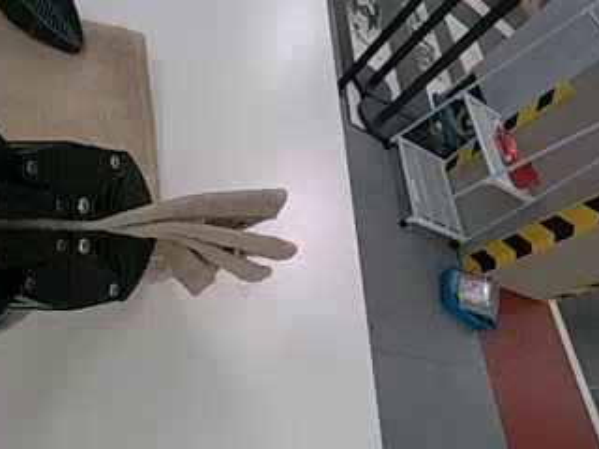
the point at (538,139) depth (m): 2.0
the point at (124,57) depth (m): 0.4
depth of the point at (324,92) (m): 0.6
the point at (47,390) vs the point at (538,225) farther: point at (538,225)
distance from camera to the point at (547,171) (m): 1.9
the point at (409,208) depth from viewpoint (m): 2.1
